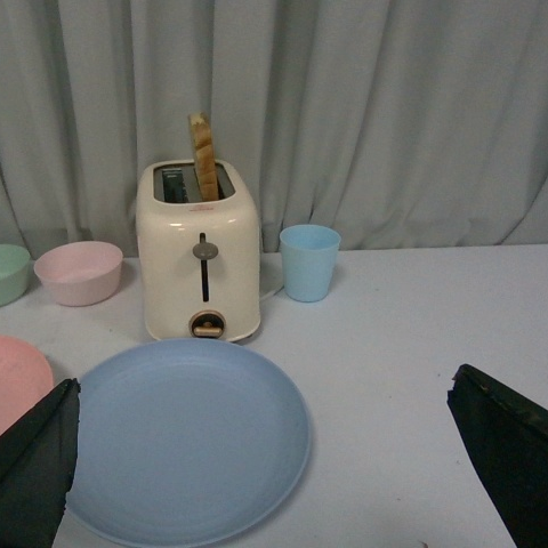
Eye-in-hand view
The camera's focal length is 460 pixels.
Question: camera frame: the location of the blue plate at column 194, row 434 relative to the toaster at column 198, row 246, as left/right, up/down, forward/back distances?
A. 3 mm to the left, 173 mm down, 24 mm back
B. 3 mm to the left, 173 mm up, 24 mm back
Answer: A

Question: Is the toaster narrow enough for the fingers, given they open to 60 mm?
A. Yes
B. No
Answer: B

